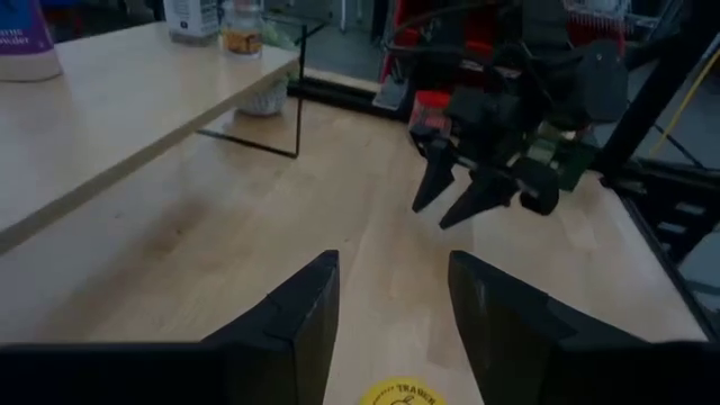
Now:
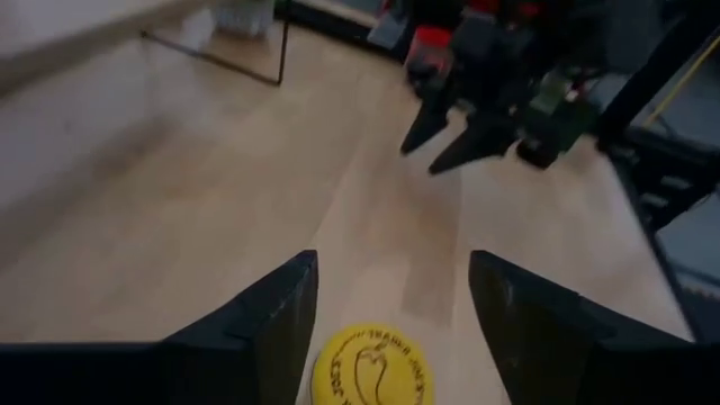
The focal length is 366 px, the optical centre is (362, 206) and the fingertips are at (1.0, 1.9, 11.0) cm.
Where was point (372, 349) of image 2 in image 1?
[401, 401]
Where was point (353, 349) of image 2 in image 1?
[385, 402]
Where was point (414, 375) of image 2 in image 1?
out of view
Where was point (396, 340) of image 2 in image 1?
[421, 392]
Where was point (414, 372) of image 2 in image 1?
out of view
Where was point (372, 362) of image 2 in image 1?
out of view
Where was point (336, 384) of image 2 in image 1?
out of view
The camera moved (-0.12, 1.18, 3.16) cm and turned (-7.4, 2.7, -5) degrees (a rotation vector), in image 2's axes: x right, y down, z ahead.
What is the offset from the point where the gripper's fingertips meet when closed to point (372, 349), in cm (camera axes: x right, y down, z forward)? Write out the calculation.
Same point in image 1: (401, 401)
Lens distortion: small
Without the rotation = (401, 401) rotated by (7.4, -2.7, 5) degrees = (368, 345)
Shift in x = 368 − 372 = -4 px, too small to triangulate
Depth by eye ≈ 14.9 cm
Right of the camera = (x − centre x) × depth ÷ focal length = (372 − 362) × 14.9 ÷ 366 = 0.4 cm
Down from the camera = (y − centre y) × depth ÷ focal length = (349 − 206) × 14.9 ÷ 366 = 5.8 cm
From the fingertips = (right, down, depth) − fingertips = (0.4, 5.8, 14.9) − (1.0, 1.9, 11.0) = (-0.6, 3.9, 3.9) cm
Would closing now pinch that exact spot? no
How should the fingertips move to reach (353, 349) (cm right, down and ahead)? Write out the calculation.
Same point in image 1: (385, 402)
Lens distortion: small
Without the rotation = (385, 402) rotated by (7.4, -2.7, 5) degrees = (353, 345)
Shift in y = 345 − 349 = -4 px, too small to triangulate
Depth by eye ≈ 14.7 cm
Right of the camera = (x − centre x) × depth ÷ focal length = (353 − 362) × 14.7 ÷ 366 = -0.4 cm
Down from the camera = (y − centre y) × depth ÷ focal length = (349 − 206) × 14.7 ÷ 366 = 5.7 cm
From the fingertips = (right, down, depth) − fingertips = (-0.4, 5.7, 14.7) − (1.0, 1.9, 11.0) = (-1.4, 3.8, 3.7) cm
Would closing now pinch that exact spot? no
